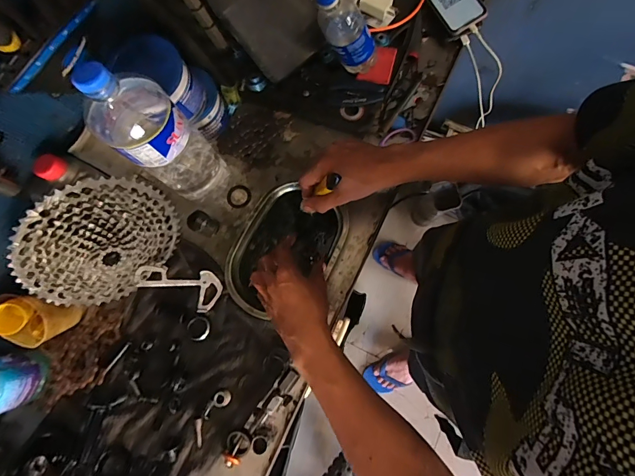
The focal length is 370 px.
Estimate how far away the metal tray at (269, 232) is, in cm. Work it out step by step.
Opposite edges: (334, 210), (264, 320)
Real size ≈ 20.8 cm
Size in pixels = √((334 - 264)² + (320 - 210)²) = 130 px
Depth = focal length × real size / size in pixels = 370 × 20.8 / 130 = 59.2 cm
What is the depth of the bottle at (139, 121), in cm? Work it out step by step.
Opposite edges: (71, 74), (227, 181)
Real size ≈ 25.0 cm
Size in pixels = √((227 - 71)² + (181 - 74)²) = 189 px
Depth = focal length × real size / size in pixels = 370 × 25.0 / 189 = 48.9 cm
